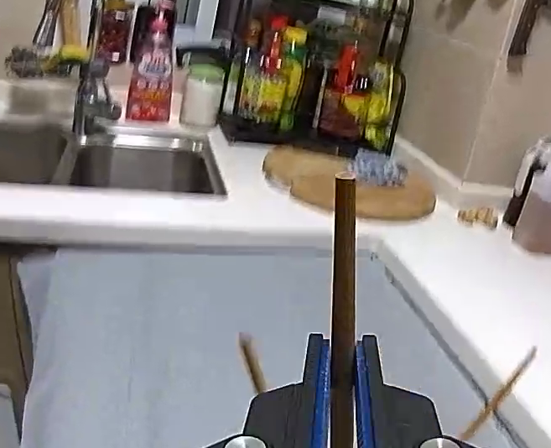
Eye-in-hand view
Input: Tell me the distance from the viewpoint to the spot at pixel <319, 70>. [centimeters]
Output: 119.4 cm.
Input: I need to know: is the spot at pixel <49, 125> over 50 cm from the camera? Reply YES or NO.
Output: YES.
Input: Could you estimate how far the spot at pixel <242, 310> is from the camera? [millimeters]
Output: 662 mm.
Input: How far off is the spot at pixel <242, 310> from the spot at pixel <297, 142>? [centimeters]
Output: 57.6 cm.
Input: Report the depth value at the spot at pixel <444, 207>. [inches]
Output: 39.7 in.
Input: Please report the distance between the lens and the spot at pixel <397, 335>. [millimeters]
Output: 658 mm.
